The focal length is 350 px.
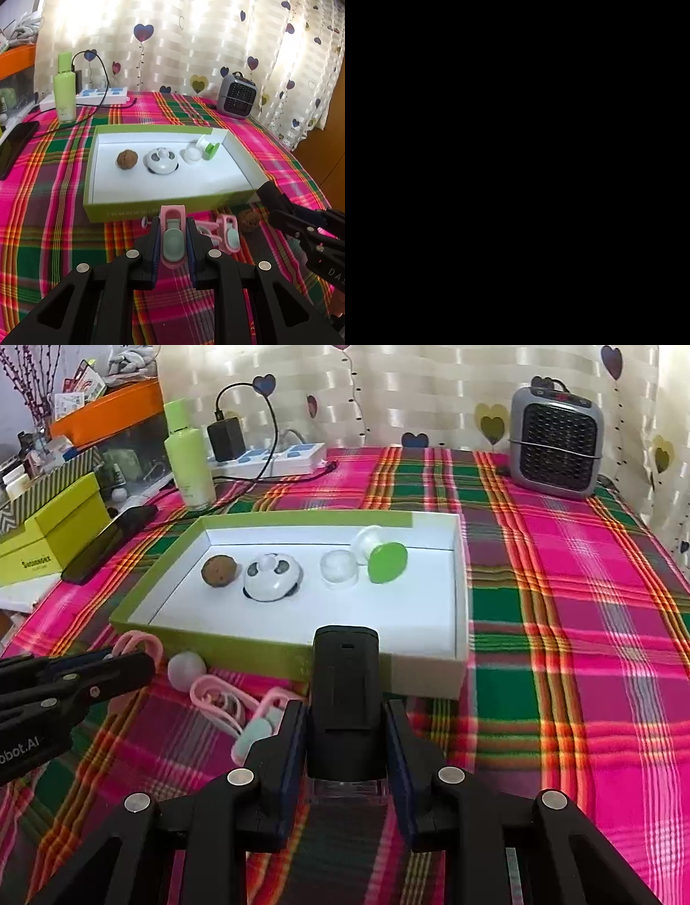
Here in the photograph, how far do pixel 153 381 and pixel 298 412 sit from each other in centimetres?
28.7

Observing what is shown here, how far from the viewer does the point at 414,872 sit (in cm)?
12.0

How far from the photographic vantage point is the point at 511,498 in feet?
1.137

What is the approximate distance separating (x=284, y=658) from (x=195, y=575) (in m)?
0.162

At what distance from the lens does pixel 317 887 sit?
12.0 cm

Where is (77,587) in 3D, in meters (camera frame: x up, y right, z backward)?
(0.045, -0.322, -0.324)

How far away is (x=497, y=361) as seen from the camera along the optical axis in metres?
0.382

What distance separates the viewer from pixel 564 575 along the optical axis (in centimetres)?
24.2

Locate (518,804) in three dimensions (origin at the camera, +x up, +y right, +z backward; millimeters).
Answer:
(-42, 41, -65)

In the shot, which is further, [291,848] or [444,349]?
[444,349]

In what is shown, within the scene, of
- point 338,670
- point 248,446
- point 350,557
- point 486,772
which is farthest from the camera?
point 248,446

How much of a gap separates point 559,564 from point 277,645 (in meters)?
0.239

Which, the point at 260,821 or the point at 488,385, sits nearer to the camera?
the point at 260,821

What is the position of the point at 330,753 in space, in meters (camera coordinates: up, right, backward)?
(-0.040, -0.004, -0.102)

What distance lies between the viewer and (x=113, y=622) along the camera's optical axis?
0.686ft

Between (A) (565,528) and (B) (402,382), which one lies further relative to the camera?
(B) (402,382)

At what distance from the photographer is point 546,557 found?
0.261 metres

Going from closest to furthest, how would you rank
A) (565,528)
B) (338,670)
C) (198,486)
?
(338,670), (565,528), (198,486)

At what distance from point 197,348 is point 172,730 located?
661 mm

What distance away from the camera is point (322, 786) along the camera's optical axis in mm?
100

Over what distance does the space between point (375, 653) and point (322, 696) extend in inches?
1.01

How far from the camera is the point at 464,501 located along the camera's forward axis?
34.5 centimetres

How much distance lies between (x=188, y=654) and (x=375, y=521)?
0.176 meters
